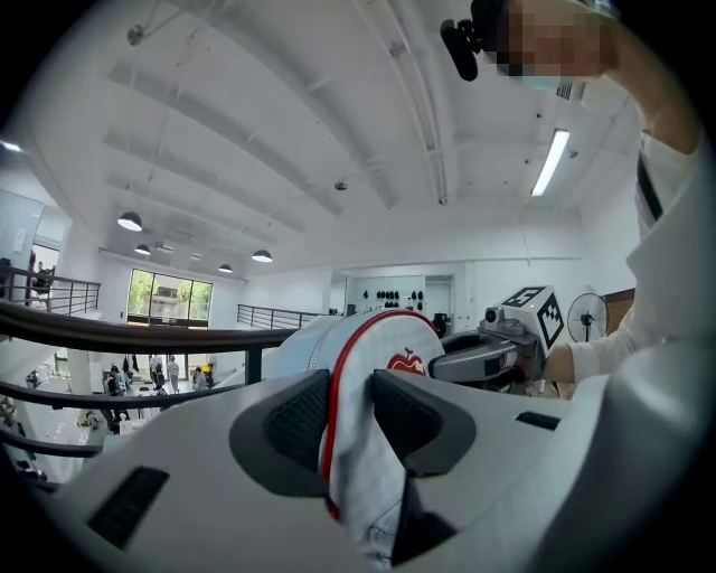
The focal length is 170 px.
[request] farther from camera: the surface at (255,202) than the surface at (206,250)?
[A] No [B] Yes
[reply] A
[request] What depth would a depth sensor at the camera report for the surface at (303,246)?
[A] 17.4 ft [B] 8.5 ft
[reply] A
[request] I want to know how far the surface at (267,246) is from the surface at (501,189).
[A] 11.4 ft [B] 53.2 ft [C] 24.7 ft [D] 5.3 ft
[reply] C
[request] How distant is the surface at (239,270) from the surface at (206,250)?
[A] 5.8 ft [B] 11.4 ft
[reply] A
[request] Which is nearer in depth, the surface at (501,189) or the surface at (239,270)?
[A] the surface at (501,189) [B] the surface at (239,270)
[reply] A
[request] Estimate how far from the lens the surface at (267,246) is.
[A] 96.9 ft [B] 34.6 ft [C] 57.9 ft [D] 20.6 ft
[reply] D
